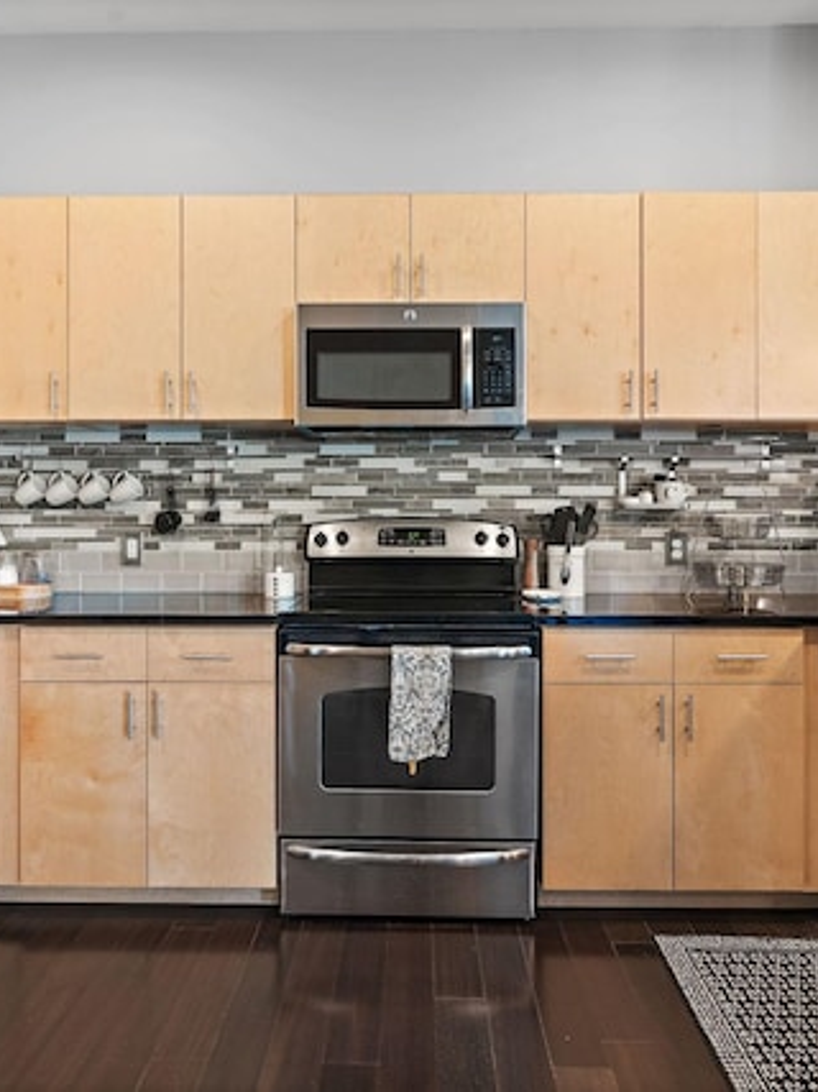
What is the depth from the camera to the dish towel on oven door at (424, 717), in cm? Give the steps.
Edges: (420, 645), (416, 774)
Real span across the line of sight ~ 35.0 cm
Span in pixels = sqrt((420 - 416)**2 + (774 - 645)**2) = 129 px
Focal length ~ 1010 px
Depth = focal length * real span / span in pixels = 1010 * 35.0 / 129 = 274.0 cm
